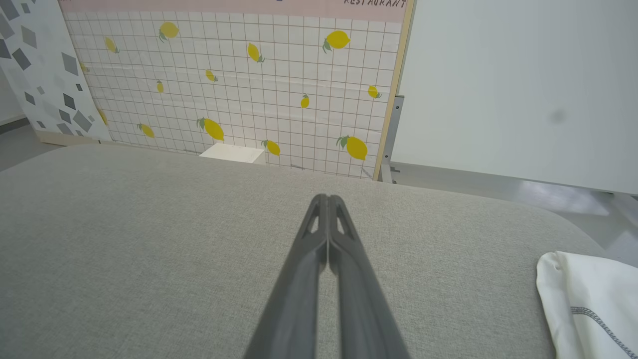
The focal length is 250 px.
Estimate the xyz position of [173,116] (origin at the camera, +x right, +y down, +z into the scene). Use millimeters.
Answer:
(-591, -251, 973)

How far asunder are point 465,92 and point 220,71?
0.87 metres

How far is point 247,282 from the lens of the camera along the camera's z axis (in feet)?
0.80

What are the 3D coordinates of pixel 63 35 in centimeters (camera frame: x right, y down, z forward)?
(-97.8, -54.9, 86.4)

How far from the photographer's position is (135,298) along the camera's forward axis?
0.735 feet

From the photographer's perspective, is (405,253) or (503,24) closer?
(405,253)

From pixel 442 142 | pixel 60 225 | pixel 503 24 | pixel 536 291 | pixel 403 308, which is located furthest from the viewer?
pixel 442 142

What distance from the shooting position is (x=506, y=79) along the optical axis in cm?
82.4

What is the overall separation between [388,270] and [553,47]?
38.44 inches

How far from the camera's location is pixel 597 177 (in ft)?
3.03

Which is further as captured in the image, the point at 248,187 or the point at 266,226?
the point at 248,187

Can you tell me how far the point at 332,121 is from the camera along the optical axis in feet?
2.79

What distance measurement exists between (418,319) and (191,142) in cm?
105.3

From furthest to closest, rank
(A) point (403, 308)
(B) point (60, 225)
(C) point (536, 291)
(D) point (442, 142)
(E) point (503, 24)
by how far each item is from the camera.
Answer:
(D) point (442, 142) > (E) point (503, 24) > (B) point (60, 225) > (C) point (536, 291) > (A) point (403, 308)

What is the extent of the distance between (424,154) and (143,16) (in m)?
1.14

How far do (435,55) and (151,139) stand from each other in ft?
3.87

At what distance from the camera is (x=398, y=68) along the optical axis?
725 mm

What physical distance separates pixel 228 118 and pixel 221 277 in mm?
796

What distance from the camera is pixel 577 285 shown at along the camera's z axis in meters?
0.25

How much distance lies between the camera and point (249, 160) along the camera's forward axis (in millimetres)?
884

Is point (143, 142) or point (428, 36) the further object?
point (143, 142)

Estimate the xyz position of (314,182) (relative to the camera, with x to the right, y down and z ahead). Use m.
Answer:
(-0.009, 0.005, 0.411)

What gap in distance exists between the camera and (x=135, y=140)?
3.496ft
